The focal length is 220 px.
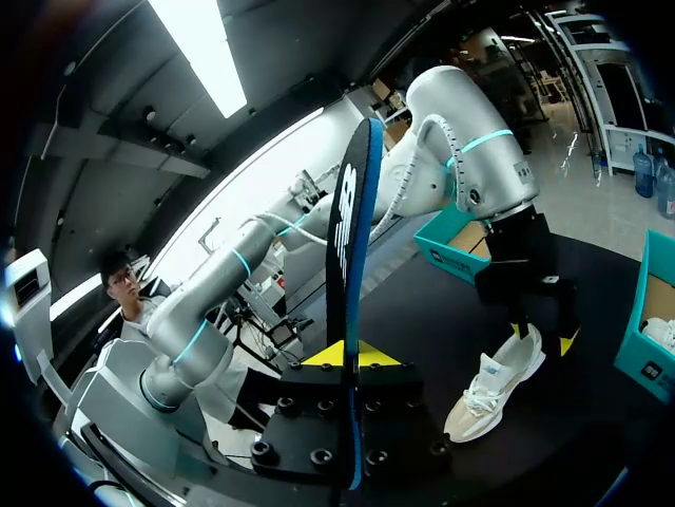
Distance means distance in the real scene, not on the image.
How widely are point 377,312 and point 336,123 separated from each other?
182.74 inches

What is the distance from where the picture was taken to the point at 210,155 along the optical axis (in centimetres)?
368.0

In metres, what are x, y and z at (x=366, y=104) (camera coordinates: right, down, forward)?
(0.326, -3.587, 4.185)

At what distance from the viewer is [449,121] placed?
7.51 inches

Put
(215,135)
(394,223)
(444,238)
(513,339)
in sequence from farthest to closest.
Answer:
(215,135) → (394,223) → (444,238) → (513,339)

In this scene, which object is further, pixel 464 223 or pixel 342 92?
pixel 342 92

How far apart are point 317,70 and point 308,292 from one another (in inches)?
190.10

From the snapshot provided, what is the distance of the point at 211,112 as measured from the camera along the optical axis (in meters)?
2.52

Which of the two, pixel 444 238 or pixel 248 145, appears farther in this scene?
pixel 248 145

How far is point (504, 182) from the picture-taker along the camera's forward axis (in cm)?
17.4

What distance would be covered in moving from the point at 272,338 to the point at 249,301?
43.5 centimetres

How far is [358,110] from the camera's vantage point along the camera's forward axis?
4.18 metres

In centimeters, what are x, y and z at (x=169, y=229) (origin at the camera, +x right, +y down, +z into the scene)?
(-417.7, -69.5, 375.4)

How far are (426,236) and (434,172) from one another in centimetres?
61.2

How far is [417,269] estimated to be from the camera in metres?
0.89

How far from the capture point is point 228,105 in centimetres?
151.5

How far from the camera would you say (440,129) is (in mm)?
208

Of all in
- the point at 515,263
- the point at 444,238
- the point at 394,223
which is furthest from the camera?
the point at 394,223

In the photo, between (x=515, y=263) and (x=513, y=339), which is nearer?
(x=515, y=263)

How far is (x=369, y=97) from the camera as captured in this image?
414.9cm

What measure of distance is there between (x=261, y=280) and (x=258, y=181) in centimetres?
204.2

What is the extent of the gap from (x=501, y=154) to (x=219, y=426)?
3358 mm

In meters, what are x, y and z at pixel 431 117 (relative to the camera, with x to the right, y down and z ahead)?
(0.091, -0.163, 0.205)
